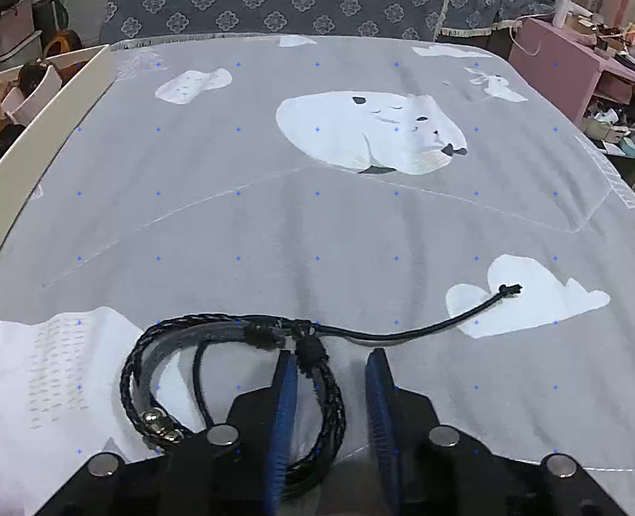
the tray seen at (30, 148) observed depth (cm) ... 17.4
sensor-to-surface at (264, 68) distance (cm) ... 27.7
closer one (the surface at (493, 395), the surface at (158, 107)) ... surface at (493, 395)
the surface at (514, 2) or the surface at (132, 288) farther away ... surface at (514, 2)
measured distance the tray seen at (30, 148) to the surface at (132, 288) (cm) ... 12.6
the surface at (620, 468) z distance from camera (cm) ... 9.2
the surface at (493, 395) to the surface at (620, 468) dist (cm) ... 6.1
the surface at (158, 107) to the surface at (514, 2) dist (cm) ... 171.0
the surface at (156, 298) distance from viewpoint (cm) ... 13.6
